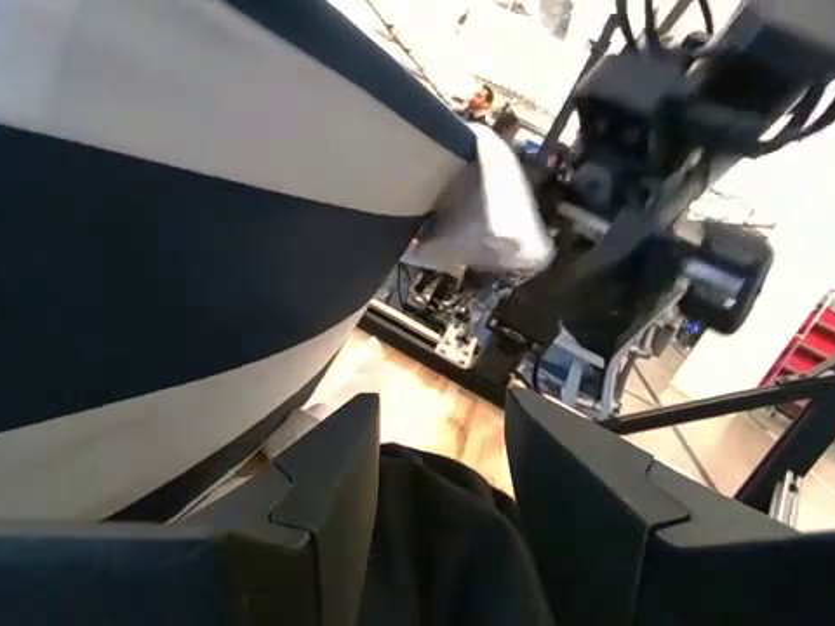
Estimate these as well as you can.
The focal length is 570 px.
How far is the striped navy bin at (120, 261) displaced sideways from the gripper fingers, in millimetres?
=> left by 64
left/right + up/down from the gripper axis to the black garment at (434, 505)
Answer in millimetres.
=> right by 9; down by 93
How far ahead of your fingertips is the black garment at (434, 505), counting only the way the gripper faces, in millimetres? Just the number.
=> 92
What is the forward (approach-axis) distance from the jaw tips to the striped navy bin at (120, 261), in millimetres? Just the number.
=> 15
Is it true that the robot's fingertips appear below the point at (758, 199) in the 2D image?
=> Yes.
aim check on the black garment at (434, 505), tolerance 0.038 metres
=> No.
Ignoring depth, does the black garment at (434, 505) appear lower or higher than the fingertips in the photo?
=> Lower.
